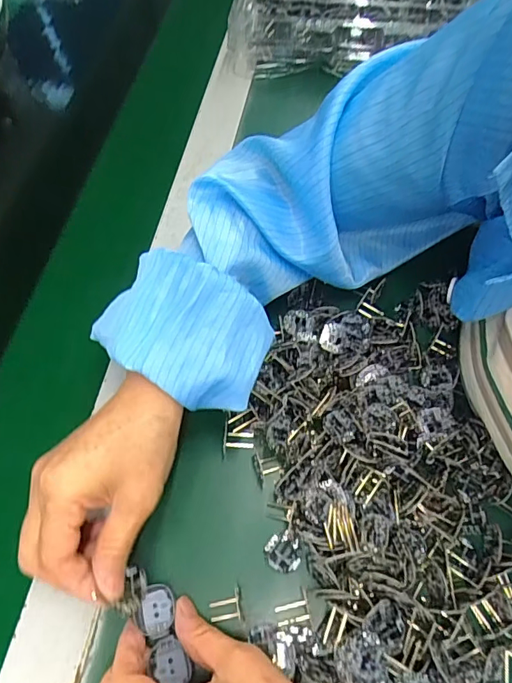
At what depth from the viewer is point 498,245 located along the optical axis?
28.1cm

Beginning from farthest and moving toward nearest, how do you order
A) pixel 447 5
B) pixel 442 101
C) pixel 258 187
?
pixel 447 5
pixel 258 187
pixel 442 101

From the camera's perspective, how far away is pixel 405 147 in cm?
27.6

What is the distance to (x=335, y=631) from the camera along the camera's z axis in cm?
27.7

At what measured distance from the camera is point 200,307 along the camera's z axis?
11.50 inches

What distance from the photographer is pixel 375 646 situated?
0.268 m

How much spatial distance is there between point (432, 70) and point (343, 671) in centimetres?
32.7

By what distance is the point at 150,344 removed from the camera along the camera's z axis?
28.8 cm

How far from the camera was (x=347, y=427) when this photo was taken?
0.333 metres

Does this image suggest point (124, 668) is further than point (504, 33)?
Yes

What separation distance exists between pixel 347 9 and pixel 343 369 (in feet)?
1.402

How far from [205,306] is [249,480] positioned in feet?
0.551

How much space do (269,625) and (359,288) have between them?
25.3cm

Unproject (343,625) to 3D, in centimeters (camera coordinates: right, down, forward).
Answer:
(5.0, 16.2, 27.3)

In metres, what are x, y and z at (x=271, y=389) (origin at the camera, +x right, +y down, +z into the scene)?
(0.011, 0.034, 0.340)

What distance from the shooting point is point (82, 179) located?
3.652 feet

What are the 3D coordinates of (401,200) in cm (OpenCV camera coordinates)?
(9.5, -9.2, 31.0)

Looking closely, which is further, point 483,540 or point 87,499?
point 483,540

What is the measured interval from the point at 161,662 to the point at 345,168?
32.5 cm

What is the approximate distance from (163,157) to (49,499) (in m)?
1.063

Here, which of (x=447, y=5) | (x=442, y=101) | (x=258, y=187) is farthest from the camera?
(x=447, y=5)

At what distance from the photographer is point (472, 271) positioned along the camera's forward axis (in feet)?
1.058
